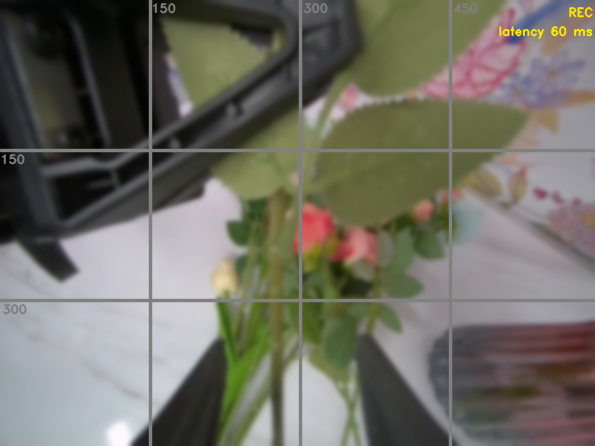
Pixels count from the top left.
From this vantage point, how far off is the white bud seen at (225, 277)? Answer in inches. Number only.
12.5
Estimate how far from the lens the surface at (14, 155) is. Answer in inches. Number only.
2.0
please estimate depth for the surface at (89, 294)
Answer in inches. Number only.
13.1
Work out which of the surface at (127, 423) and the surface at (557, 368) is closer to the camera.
surface at (557, 368)
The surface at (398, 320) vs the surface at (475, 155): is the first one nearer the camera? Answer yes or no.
No
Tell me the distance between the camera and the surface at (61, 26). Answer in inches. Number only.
2.1
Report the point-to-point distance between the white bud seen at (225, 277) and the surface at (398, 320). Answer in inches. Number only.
8.2
